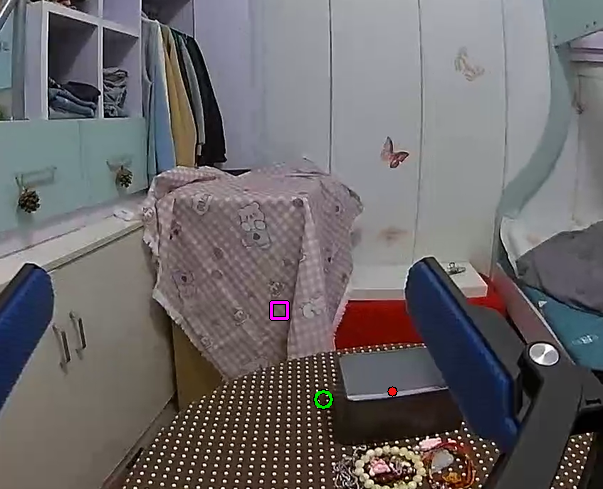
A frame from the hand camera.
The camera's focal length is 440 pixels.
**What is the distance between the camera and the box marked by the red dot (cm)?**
Roughly 45 cm

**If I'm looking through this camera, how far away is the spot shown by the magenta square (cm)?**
Roughly 125 cm

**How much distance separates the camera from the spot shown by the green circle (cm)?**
Roughly 55 cm

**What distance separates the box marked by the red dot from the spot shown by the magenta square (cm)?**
Roughly 82 cm

